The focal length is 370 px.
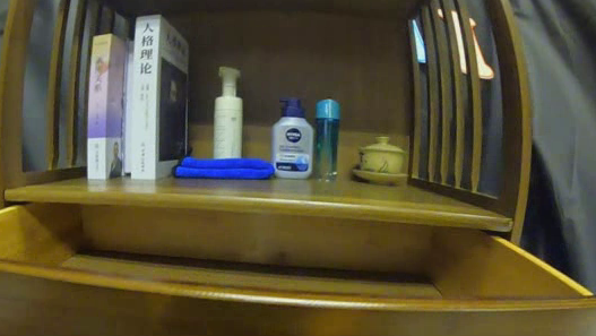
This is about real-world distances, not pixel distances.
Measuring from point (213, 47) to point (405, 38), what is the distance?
1.189 feet

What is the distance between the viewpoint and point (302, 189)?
41.6cm

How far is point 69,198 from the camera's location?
12.55 inches

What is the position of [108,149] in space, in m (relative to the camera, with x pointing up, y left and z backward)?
(0.038, 0.252, -0.458)

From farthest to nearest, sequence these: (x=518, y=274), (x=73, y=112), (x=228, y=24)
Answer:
1. (x=228, y=24)
2. (x=73, y=112)
3. (x=518, y=274)

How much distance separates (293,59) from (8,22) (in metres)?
0.478

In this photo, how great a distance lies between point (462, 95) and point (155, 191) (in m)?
0.401

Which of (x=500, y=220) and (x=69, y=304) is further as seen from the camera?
(x=500, y=220)

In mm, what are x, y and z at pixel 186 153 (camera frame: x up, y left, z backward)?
(32, 186, -609)

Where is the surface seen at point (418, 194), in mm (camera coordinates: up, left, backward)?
(-32, -153, -452)

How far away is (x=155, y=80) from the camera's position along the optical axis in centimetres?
45.5

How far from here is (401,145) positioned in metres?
0.673

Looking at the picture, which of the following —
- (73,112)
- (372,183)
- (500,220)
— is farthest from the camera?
(372,183)

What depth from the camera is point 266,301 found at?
0.428 feet

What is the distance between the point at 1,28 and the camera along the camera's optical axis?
0.780m

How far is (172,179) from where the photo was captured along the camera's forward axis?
467mm

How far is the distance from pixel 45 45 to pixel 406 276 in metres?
1.050

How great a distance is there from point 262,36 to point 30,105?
0.638 m

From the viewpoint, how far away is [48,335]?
13.1 centimetres

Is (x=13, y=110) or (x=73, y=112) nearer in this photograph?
(x=13, y=110)

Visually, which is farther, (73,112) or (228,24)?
(228,24)

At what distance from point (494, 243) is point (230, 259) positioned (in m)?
0.325

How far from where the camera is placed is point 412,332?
0.134 meters
